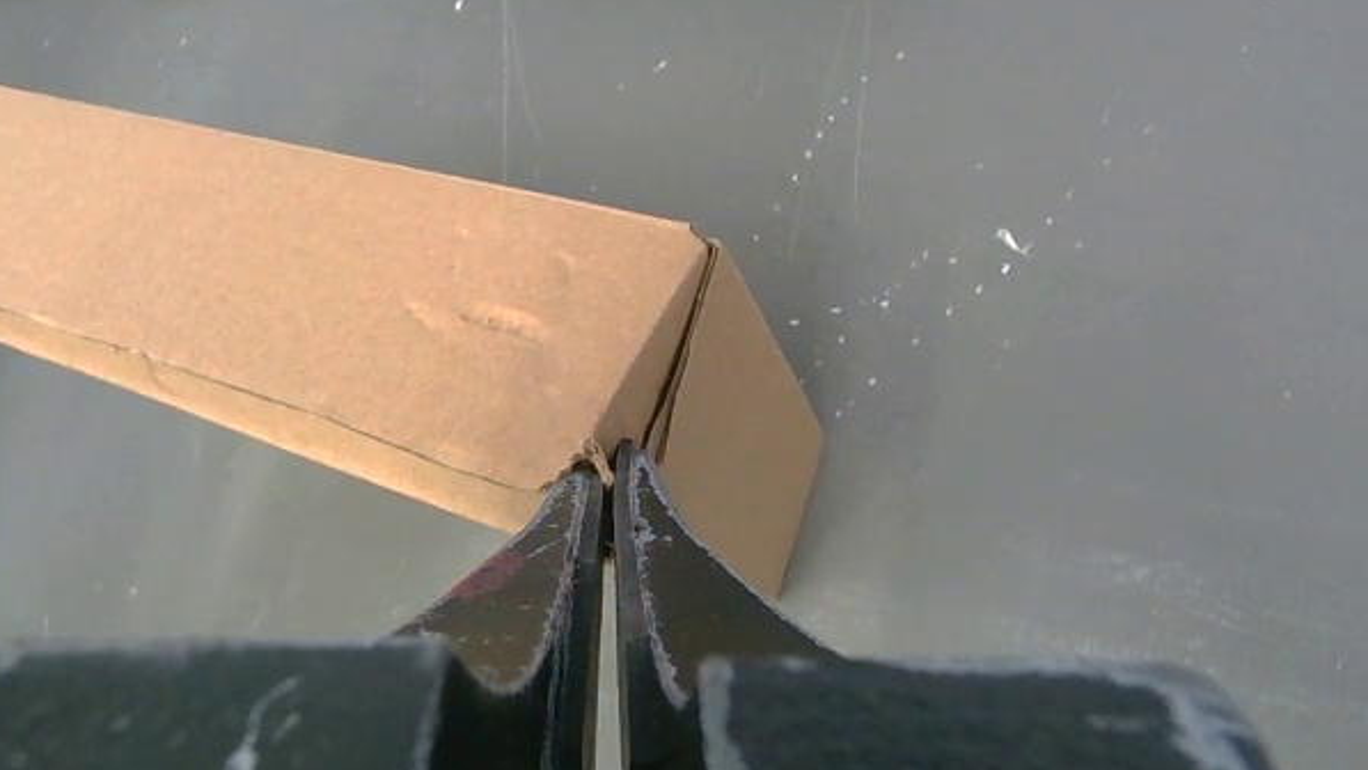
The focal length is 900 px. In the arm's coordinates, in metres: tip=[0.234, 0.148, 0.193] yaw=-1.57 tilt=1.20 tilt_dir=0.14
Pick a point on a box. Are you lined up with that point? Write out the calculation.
Box: pixel (443, 338)
Spot straight below the gripper: (728, 524)
Gap right in the picture ≈ -0.026 m
Gap up in the picture ≈ 0.021 m
Picture right, in the arm's axes = (cos(yaw), sin(yaw)) = (cos(-1.57), sin(-1.57)) = (0.001, -1.000)
Picture up, in the arm's axes = (-sin(yaw), cos(yaw)) = (1.000, 0.001)
Move = gap right · picture right + gap up · picture up = -0.026 · (0.001, -1.000) + 0.021 · (1.000, 0.001) = (0.021, 0.026) m
New position = tip + move = (0.234, 0.148) + (0.021, 0.026) = (0.255, 0.174) m
Length of the move = √(0.021² + 0.026²) = 0.033 m
Lined up (within 0.02 m)? 0.033 ≥ 0.02, so no
